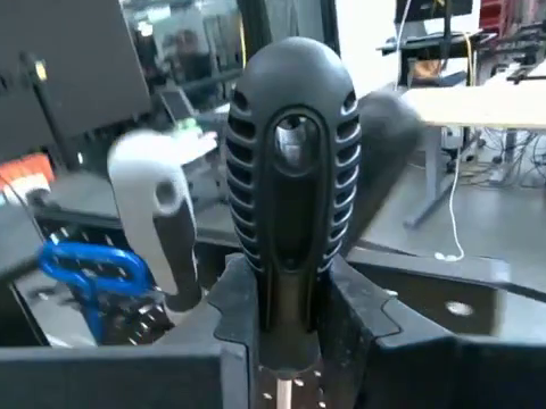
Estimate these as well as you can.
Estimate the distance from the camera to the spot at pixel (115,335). roughly 0.8 feet
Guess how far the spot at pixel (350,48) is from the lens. roughly 14.5 feet
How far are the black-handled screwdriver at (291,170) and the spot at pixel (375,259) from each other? roughly 0.3 feet
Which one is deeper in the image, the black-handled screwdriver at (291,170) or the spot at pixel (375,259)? the spot at pixel (375,259)
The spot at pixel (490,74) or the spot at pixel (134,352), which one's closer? the spot at pixel (134,352)
